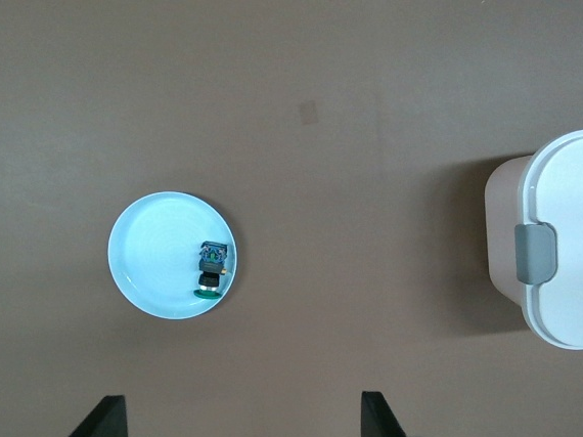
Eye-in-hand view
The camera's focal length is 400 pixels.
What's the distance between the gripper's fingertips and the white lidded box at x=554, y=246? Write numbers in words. Three hundred ninety-four millimetres
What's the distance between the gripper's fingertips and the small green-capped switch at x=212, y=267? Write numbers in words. Three hundred ninety-four millimetres
